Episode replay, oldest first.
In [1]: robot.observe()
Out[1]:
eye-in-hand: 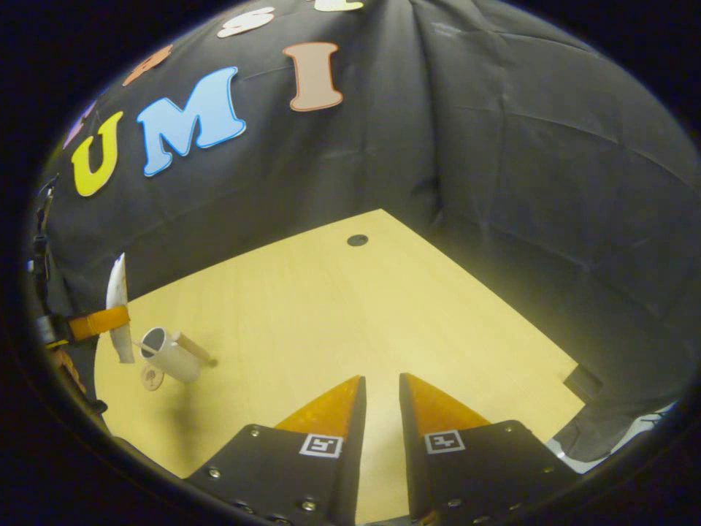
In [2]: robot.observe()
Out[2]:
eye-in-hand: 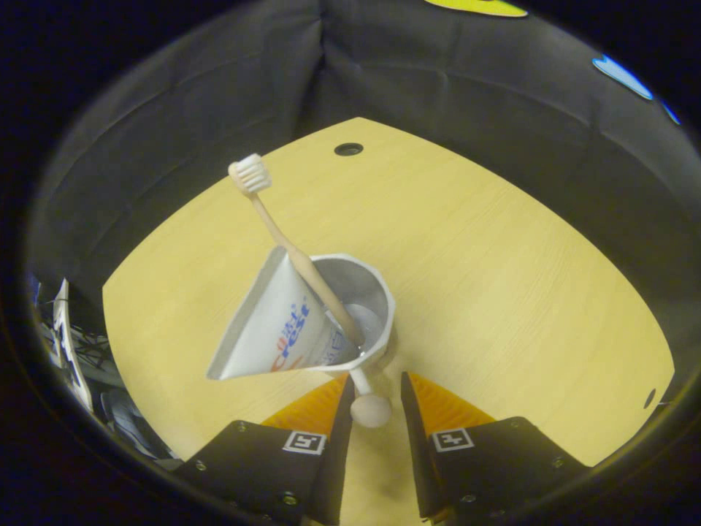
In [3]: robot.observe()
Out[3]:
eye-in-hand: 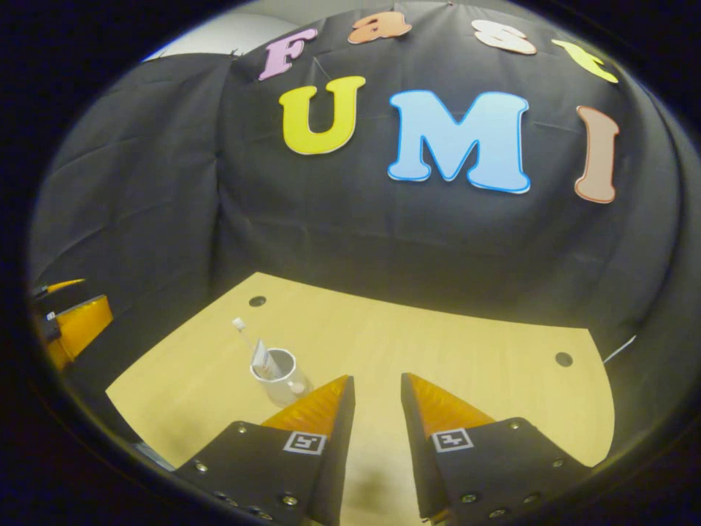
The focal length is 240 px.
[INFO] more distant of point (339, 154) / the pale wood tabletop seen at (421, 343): point (339, 154)
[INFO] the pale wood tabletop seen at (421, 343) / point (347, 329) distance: 19.1 centimeters
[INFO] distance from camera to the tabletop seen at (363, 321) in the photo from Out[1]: 40.0 centimeters
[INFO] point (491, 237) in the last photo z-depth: 52.1 centimeters
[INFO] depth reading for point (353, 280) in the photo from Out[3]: 81.5 centimeters
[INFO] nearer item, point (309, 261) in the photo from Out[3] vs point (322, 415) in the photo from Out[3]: point (322, 415) in the photo from Out[3]
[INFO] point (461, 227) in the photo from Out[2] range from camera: 31.3 centimeters
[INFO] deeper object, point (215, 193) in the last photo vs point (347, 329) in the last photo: point (215, 193) in the last photo
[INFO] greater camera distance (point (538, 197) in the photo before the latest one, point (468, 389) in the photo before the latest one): point (538, 197) in the photo before the latest one
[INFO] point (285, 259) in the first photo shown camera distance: 61.5 centimeters
